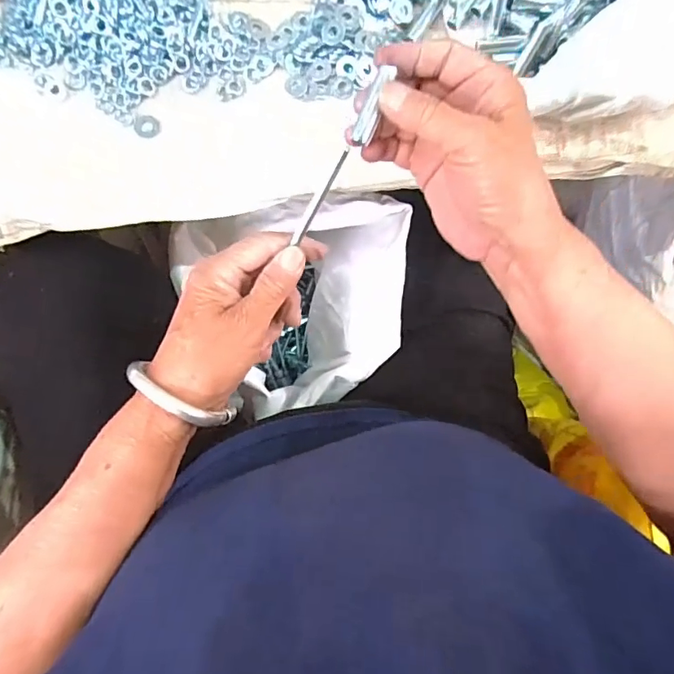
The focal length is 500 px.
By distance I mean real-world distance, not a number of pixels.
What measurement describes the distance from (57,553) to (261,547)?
110 mm

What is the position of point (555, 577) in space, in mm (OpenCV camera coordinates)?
(96, 106, 219)

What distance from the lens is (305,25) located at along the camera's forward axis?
40.0 centimetres

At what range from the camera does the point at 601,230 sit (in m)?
0.662

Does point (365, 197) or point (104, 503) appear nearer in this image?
point (104, 503)

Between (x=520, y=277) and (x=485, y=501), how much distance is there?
128mm

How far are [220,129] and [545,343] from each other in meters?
0.288

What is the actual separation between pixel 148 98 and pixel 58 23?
0.268ft

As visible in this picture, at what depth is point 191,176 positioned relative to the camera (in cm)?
39.4

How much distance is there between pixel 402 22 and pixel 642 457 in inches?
14.39

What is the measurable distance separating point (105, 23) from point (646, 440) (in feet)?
1.528

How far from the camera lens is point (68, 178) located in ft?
1.250

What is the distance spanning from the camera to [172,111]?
15.22 inches

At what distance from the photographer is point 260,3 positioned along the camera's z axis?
0.402 m

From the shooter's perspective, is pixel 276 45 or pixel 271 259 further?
pixel 276 45

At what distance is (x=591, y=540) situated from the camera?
23.6 centimetres

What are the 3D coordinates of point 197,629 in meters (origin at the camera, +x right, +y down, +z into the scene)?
(-0.062, 0.130, 0.221)

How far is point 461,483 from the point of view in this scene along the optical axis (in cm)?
28.1

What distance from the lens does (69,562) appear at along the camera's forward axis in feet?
0.856

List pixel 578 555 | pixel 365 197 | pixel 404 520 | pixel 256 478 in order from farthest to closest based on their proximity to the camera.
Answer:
pixel 365 197
pixel 256 478
pixel 404 520
pixel 578 555

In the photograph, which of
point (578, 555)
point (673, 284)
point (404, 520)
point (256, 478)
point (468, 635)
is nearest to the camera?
point (468, 635)

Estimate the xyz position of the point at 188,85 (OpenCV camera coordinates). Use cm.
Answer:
(-11.5, -19.6, 38.8)

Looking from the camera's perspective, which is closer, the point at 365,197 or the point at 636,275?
the point at 365,197
